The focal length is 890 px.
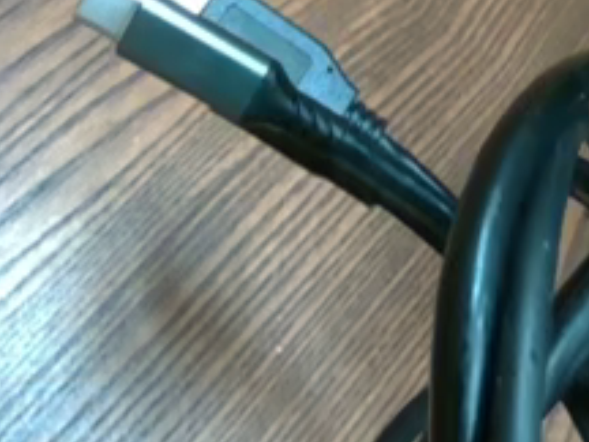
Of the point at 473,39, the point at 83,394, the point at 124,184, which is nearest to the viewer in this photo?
the point at 83,394

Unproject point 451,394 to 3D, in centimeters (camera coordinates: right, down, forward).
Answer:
(1.3, 1.4, 7.2)

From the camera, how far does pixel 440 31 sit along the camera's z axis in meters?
0.31

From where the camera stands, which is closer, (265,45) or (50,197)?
(265,45)

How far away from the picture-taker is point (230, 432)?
24.5cm

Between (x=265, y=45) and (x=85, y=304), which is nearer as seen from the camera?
(x=265, y=45)

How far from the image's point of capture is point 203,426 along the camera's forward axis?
24.4 centimetres

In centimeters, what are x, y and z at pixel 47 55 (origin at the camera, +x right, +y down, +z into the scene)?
(-6.8, -4.6, 26.8)

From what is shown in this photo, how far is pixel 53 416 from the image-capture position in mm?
236

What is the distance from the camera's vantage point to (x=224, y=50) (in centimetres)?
13.7

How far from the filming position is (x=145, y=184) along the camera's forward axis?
0.863ft

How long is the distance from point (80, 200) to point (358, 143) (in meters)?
0.13

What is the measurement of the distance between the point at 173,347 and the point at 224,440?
29mm

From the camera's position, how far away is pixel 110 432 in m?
0.24

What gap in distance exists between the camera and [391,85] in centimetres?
29.6

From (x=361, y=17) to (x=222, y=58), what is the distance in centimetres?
17.4

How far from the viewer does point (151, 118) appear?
0.27m

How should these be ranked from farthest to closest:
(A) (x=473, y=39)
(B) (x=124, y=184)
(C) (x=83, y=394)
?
(A) (x=473, y=39), (B) (x=124, y=184), (C) (x=83, y=394)

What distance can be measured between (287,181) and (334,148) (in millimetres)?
133

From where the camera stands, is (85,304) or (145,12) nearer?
(145,12)

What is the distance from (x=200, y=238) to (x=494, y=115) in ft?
0.37

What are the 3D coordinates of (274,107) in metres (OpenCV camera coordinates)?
(-0.003, -0.017, 0.141)

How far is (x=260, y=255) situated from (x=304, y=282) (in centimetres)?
1.5
